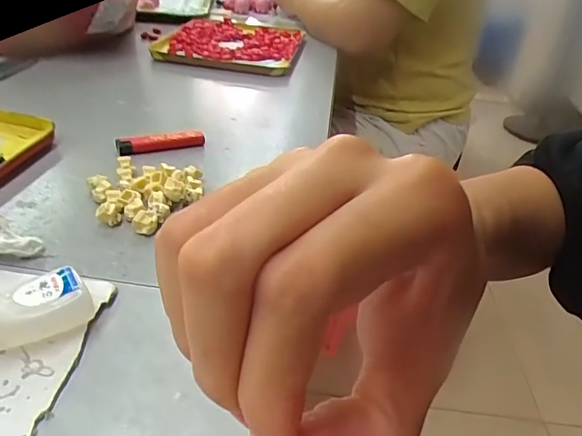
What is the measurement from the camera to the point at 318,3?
2.600 ft

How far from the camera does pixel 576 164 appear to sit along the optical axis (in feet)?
0.97

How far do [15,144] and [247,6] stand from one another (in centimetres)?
65.4

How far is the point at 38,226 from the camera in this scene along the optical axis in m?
0.33

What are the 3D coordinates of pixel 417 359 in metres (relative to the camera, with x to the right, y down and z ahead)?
(0.033, 0.037, 0.125)

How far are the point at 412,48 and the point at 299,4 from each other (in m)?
0.23

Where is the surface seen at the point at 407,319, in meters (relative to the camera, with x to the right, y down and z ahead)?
(0.031, 0.027, 0.125)

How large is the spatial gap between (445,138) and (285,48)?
413 millimetres

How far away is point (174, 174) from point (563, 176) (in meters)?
0.28

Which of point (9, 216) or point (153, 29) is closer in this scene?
point (9, 216)

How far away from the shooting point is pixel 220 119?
52.5 centimetres

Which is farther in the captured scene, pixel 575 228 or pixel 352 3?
pixel 352 3

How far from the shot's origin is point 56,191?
1.200 ft

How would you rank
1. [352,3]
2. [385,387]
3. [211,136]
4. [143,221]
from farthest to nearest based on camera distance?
[352,3]
[211,136]
[143,221]
[385,387]

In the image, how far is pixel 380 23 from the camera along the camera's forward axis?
743 millimetres

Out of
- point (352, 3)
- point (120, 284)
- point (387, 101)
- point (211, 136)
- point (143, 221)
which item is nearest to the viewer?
point (120, 284)

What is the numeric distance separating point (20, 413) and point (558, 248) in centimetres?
31.3

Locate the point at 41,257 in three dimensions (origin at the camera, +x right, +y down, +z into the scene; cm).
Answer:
(-15.8, 2.5, 30.2)

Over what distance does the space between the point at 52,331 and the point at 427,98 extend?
0.85m

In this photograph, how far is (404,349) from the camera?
0.410ft

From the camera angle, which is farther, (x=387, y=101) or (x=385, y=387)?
(x=387, y=101)

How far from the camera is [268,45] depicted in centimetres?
73.5

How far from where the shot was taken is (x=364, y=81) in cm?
85.7
